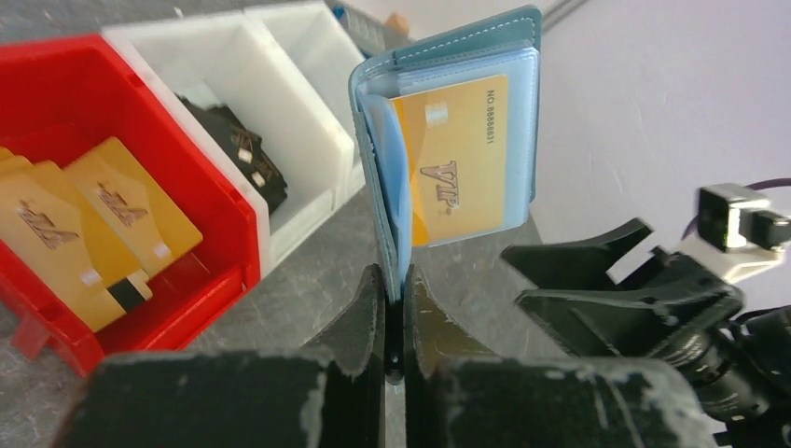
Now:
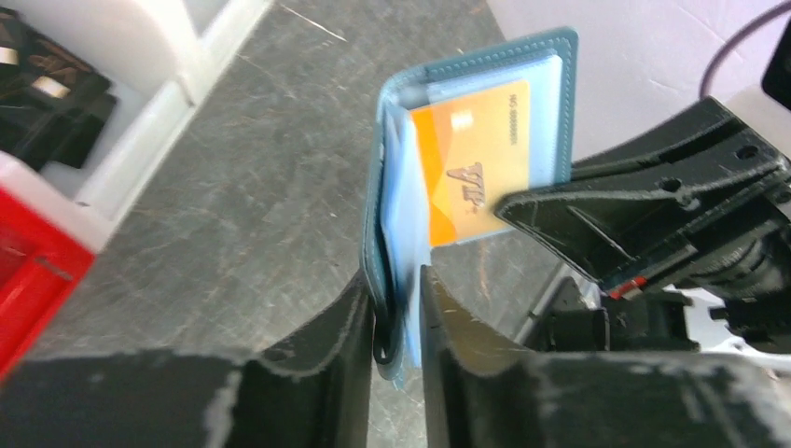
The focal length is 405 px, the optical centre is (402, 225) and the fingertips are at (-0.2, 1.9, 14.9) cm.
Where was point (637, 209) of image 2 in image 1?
[624, 317]
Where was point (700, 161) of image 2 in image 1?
[672, 287]
